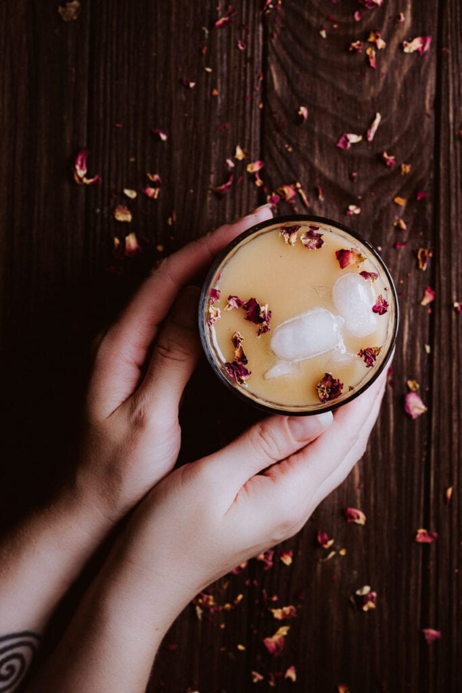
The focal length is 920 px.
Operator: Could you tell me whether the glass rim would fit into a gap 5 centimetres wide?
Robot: Nope
